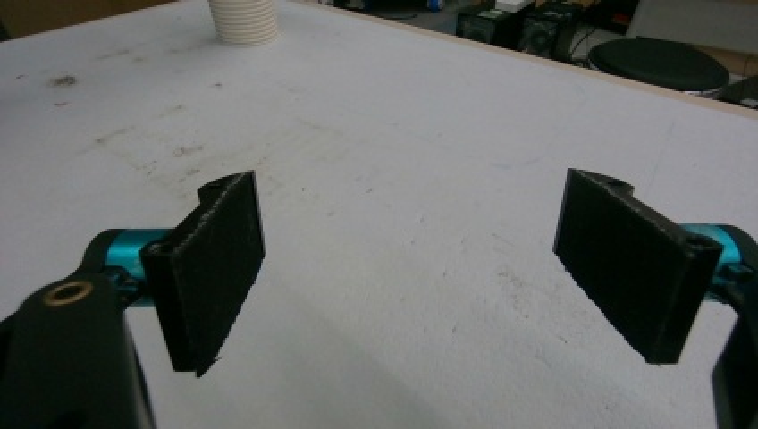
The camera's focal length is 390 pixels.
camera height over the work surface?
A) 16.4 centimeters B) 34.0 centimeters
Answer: A
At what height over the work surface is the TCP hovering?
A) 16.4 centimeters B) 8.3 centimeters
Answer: B
